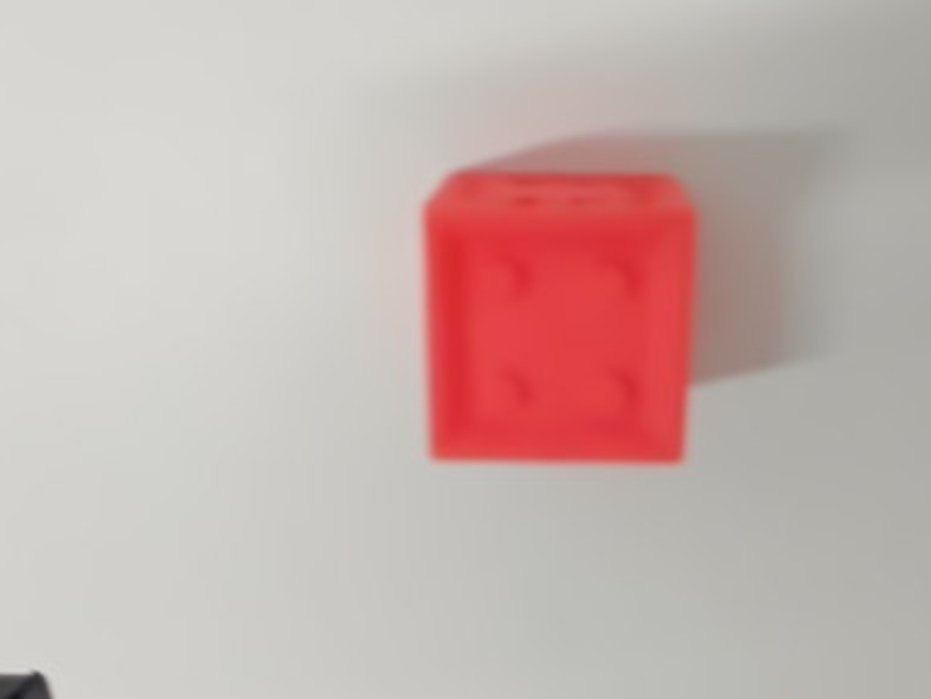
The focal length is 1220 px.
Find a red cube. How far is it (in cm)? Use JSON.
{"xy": [559, 272], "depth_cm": 24.6}
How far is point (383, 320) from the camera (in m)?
0.299
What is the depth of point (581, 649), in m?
0.324
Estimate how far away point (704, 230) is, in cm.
29.2
